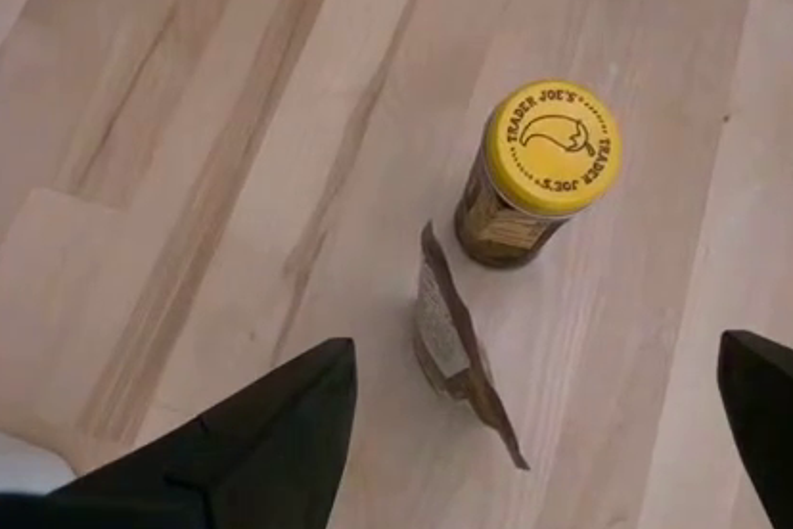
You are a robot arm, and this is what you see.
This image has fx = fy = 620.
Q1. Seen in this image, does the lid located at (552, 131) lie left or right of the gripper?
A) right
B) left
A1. A) right

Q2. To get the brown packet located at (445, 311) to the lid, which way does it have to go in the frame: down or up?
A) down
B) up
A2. B) up

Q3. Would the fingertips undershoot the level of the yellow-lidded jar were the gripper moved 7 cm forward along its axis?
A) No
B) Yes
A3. B) Yes

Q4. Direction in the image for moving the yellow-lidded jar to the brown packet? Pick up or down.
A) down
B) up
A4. A) down

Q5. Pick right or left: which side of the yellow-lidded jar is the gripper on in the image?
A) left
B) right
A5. A) left

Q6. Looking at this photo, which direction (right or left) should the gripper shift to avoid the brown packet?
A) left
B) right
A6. B) right

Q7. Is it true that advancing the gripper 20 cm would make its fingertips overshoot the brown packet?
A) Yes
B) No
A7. A) Yes

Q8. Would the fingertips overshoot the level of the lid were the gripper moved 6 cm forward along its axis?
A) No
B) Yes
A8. A) No

